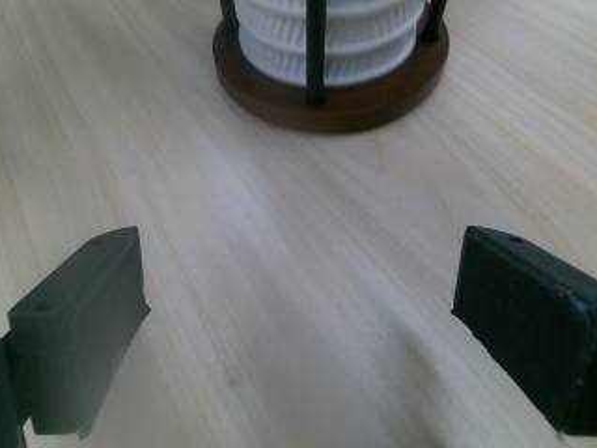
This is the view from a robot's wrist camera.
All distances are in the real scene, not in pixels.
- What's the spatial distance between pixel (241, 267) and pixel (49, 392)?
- Approx. 90 millimetres.
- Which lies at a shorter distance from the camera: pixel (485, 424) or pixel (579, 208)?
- Pixel (485, 424).
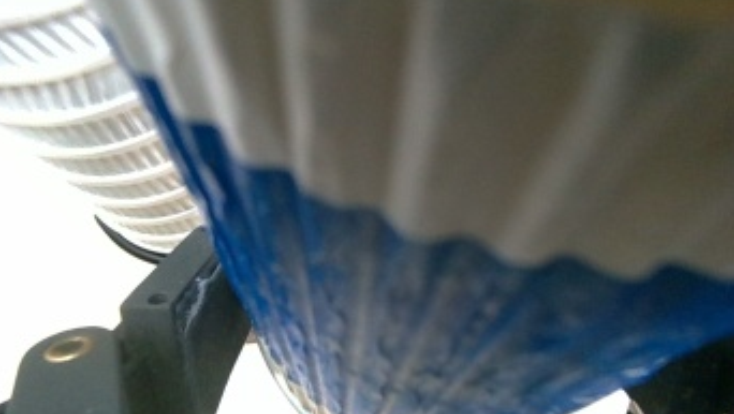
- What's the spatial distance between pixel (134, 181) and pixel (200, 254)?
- Approx. 84 millimetres.
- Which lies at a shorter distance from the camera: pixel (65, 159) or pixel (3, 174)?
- Pixel (65, 159).
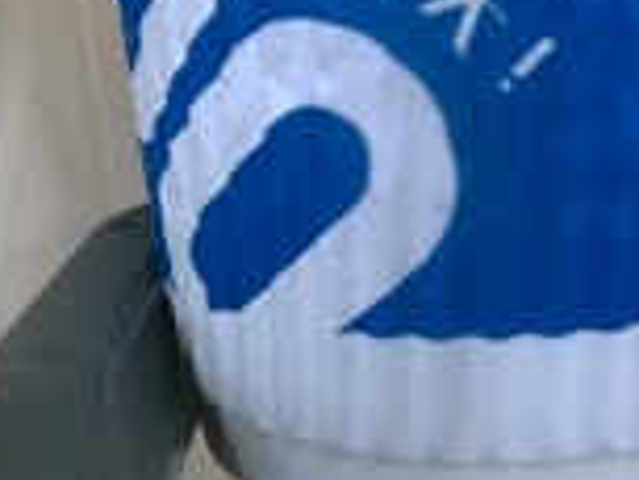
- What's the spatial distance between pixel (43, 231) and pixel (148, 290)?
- Approx. 133 millimetres.
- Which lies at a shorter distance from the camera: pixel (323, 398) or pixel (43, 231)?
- Pixel (323, 398).
